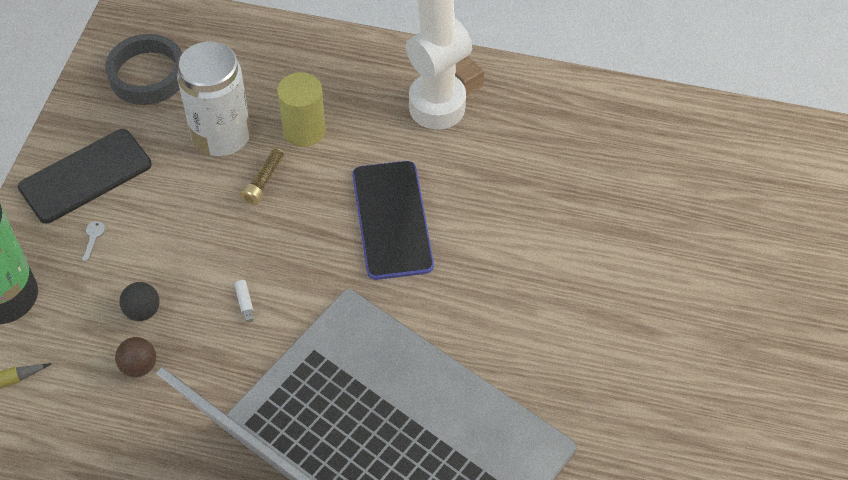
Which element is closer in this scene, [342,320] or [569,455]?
[569,455]

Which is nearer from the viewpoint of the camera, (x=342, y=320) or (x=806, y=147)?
(x=342, y=320)

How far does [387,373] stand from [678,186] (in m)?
0.43

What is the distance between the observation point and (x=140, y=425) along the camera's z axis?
4.358 ft

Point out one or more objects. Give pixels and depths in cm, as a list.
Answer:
- cylinder (301,109): 147.6 cm
- phone (392,220): 146.5 cm

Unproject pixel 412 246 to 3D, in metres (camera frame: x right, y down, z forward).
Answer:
(-0.013, 0.007, 1.446)

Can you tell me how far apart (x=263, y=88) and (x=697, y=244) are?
1.848 feet

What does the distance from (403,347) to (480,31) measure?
139.2cm

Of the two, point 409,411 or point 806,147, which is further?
point 806,147

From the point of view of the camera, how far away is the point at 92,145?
152.1 cm

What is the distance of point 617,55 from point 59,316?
1.52 meters

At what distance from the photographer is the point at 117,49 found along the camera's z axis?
1585 mm

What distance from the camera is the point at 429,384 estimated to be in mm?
1345

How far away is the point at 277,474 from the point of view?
1.30 metres

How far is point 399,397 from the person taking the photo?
133.6 centimetres

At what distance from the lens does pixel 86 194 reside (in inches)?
58.32

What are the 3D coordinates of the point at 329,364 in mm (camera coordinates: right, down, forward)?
(-101, 133, 1356)

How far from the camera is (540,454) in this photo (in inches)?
51.24
